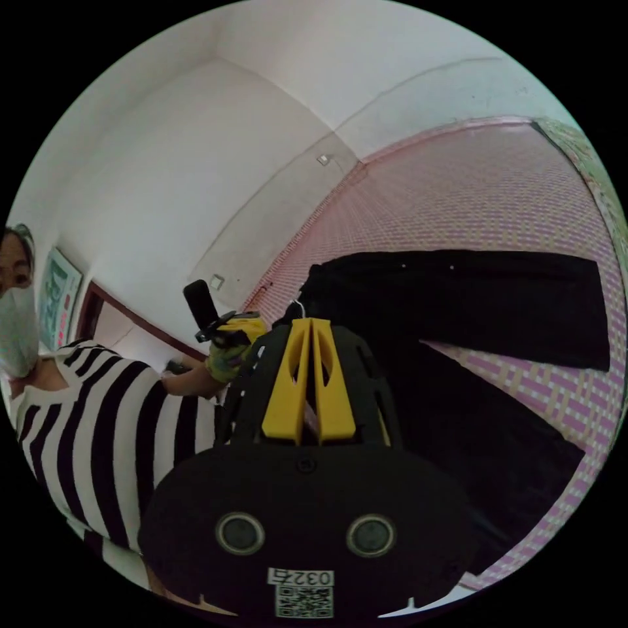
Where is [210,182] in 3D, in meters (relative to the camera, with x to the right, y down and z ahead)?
(-0.664, -0.898, 0.886)

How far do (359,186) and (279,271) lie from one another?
781mm

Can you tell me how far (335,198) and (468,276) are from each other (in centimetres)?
119.5

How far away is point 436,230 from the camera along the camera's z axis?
443mm

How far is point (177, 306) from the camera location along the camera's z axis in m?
1.128

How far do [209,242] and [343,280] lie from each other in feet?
3.298

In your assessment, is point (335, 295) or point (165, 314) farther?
point (165, 314)

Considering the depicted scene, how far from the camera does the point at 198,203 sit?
916mm

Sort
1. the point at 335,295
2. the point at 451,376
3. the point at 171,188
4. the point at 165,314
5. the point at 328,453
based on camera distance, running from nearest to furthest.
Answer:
the point at 328,453
the point at 451,376
the point at 335,295
the point at 171,188
the point at 165,314

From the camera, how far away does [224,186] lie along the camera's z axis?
0.932 m

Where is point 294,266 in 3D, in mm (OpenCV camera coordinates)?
(-113, -322, 1068)

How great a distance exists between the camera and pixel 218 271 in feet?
3.818

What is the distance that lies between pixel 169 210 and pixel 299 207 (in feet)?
2.988

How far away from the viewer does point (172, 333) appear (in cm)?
117.5

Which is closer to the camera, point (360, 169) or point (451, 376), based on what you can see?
point (451, 376)

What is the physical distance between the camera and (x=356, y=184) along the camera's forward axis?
3.367 feet

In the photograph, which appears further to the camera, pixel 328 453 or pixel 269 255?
pixel 269 255

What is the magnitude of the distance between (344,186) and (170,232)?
1273mm

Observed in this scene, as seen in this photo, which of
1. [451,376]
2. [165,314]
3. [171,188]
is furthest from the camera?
[165,314]

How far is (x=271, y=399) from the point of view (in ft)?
0.224

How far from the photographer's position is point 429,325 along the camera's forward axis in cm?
29.3

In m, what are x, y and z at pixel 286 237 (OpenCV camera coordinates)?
(-0.192, -0.597, 1.233)

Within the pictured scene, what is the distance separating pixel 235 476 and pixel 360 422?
0.152ft
